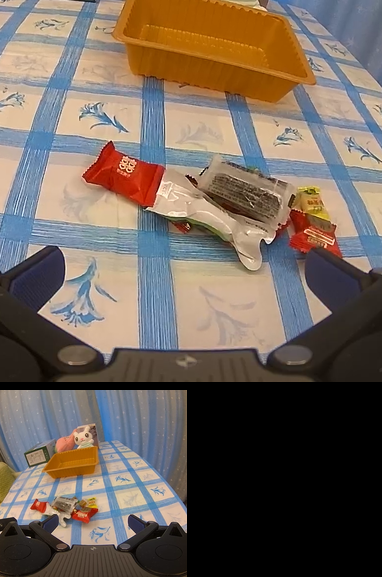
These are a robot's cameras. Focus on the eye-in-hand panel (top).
**Question:** Would you say the point at x=200, y=33 lies more than 1500mm from where the camera is? Answer yes or no.
**Answer:** no

**Question:** From the camera, how far is the point at x=84, y=215 (millimetres)? A rough figure will do. Reply in plain English.
**Answer:** The estimated depth of the point at x=84, y=215 from the camera is 322mm.

**Question:** How much greater is the camera distance to the point at x=380, y=74 than to the point at x=378, y=139 (millimetres)? A rough figure will do. Reply in plain English.
**Answer:** The point at x=380, y=74 is more remote from the camera than the point at x=378, y=139 by 461mm.

**Question:** Tell me the distance between the camera and the point at x=189, y=326. Answer in millimetres. A rough figure will do. Reply in plain English.
**Answer:** From where the picture was taken, the point at x=189, y=326 is about 275mm away.

**Question:** Work out how far the point at x=168, y=129 is from the camera's viewpoint. Answer in millimetres. A rough figure will do. Reply in plain English.
**Answer:** The distance between the lens and the point at x=168, y=129 is 431mm.

**Question:** In the actual world, the point at x=200, y=33 is how far from the point at x=168, y=129 (millimetres)? A rough figure will do. Reply in plain English.
**Answer:** The Euclidean distance from the point at x=200, y=33 to the point at x=168, y=129 measures 271mm.

